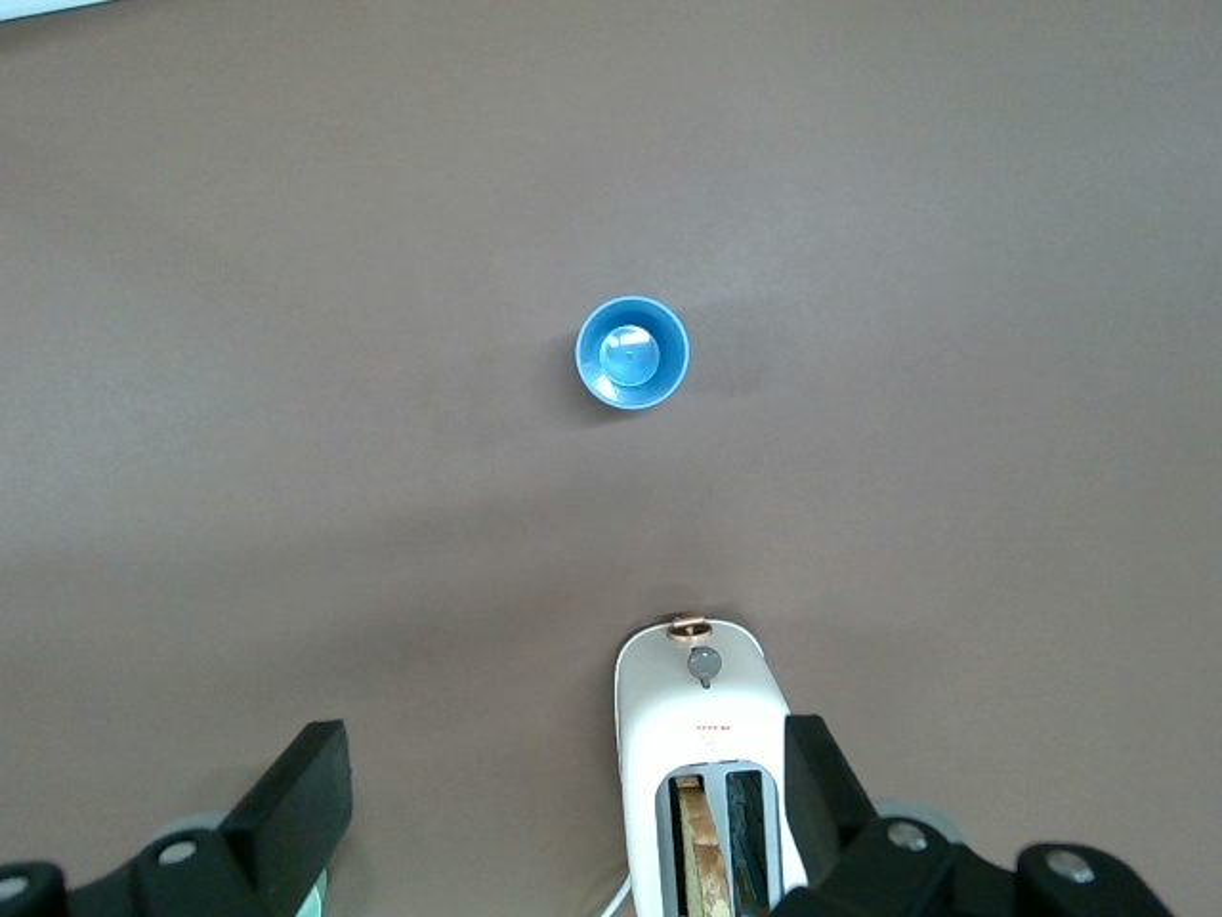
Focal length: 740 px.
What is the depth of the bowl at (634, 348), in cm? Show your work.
Actual span: about 8.6 cm
Edge pixels: (575, 353), (688, 353)
Span in pixels = 688 - 575 = 113 px
Depth = focal length * actual span / span in pixels = 740 * 8.6 / 113 = 56.3 cm
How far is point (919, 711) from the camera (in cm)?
68.4
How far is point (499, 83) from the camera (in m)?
0.615
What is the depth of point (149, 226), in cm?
63.3
